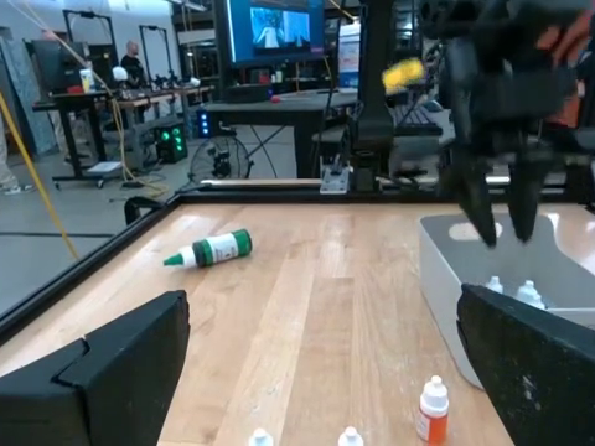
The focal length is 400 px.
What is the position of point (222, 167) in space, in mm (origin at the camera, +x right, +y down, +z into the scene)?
(-641, -469, 3405)

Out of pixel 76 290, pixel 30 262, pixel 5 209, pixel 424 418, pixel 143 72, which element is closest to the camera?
pixel 424 418

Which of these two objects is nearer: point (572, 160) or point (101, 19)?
point (572, 160)

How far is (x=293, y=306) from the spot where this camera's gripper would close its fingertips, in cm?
33.9

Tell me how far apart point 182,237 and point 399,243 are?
0.34 meters

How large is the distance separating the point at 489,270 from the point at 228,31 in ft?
3.38

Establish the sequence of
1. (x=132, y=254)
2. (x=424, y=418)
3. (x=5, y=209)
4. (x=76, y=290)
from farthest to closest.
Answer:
(x=5, y=209) → (x=132, y=254) → (x=76, y=290) → (x=424, y=418)

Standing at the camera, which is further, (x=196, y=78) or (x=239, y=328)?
(x=196, y=78)

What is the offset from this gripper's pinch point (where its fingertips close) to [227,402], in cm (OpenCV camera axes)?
(-6.2, 12.2, 20.5)

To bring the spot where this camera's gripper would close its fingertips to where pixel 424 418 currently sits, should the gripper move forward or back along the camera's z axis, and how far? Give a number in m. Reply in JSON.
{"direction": "forward", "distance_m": 0.157}

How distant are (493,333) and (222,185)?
0.80 meters

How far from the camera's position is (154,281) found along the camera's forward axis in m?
0.51

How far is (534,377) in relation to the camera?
0.258 feet

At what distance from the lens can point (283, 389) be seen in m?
0.33

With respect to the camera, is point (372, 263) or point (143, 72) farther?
point (143, 72)

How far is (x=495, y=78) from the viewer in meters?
0.32

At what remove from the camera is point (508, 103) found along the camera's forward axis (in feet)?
1.03

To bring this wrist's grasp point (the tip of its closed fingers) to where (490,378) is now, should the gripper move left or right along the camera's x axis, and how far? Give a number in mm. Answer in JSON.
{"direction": "right", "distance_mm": 38}

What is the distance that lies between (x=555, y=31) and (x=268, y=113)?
93.6 cm

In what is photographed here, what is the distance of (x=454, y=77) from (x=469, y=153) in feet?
0.24

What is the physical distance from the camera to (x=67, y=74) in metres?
3.65

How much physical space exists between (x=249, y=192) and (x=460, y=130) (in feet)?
1.65

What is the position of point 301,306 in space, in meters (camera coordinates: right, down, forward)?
(0.004, 0.092, 0.440)

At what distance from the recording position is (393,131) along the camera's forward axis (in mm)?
699

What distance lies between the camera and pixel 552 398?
0.07 meters

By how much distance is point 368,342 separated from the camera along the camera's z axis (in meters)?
0.38

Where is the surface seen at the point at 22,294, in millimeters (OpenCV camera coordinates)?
(-1523, 395, 2149)
